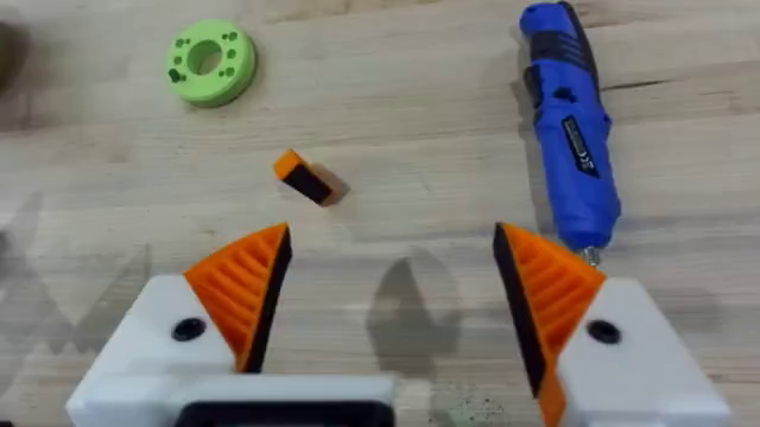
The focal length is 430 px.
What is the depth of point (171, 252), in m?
0.41
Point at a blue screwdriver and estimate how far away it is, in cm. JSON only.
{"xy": [572, 119], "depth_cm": 32.2}
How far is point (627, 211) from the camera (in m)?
0.34
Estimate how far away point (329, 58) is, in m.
0.42
